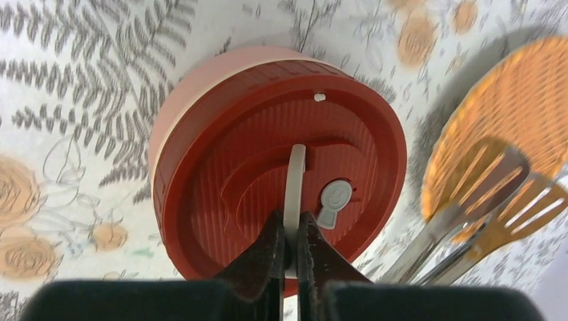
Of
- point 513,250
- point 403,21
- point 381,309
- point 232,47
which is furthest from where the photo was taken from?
point 513,250

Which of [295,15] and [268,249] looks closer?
[268,249]

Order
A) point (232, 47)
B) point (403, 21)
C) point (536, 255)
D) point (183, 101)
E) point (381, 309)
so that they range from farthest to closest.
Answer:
1. point (536, 255)
2. point (403, 21)
3. point (232, 47)
4. point (183, 101)
5. point (381, 309)

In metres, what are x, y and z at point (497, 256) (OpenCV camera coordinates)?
(0.263, 0.118, 0.411)

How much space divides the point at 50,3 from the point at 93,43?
1.9 cm

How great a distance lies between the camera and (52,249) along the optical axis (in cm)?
18.1

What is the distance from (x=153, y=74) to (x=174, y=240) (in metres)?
0.08

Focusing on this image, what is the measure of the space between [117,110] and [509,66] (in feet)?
0.77

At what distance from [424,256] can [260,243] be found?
0.653 feet

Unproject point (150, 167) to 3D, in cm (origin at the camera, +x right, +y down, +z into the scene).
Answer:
(-6.4, 0.4, 16.8)

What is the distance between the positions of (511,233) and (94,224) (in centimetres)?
31.2

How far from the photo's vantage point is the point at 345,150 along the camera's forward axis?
15.1 cm

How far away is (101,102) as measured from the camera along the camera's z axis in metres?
0.16

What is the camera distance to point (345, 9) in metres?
0.18

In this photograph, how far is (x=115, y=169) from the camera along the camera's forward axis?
0.575 ft

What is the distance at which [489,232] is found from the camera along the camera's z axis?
11.77 inches

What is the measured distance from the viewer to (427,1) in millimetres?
203

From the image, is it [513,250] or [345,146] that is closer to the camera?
[345,146]

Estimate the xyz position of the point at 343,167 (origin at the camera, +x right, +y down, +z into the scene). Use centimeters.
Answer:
(2.7, 0.3, 15.5)

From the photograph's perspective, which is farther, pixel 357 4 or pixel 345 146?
pixel 357 4

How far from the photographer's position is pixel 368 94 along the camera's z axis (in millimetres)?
142

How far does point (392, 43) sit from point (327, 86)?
0.319 ft

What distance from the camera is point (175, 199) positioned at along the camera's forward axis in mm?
123
